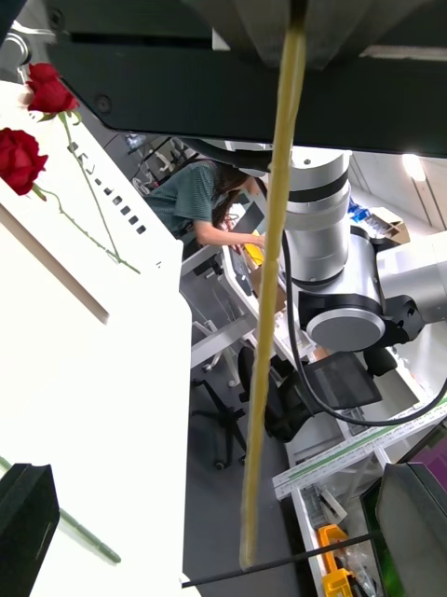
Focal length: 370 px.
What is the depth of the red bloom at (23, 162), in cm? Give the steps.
Real span ≈ 8.6 cm
Endpoints: (23, 131), (23, 194)
Span in the image = 194 − 131 = 63 px
Distance = focal length × real span / span in the image = 370 × 8.6 / 63 = 50.5 cm
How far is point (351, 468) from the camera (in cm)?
275.7
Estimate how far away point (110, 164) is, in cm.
72.1
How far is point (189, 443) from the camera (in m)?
2.093
